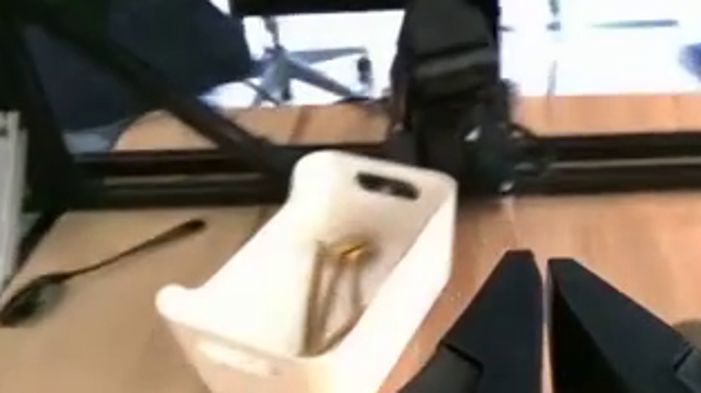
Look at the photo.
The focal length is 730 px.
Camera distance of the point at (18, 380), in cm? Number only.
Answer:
56.5
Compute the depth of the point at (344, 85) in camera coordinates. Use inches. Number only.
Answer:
88.1
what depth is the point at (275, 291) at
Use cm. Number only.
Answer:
55.7
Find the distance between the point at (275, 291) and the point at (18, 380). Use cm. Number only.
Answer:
18.5
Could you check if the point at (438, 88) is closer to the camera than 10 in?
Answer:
No
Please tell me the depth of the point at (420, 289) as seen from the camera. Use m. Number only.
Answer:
0.522
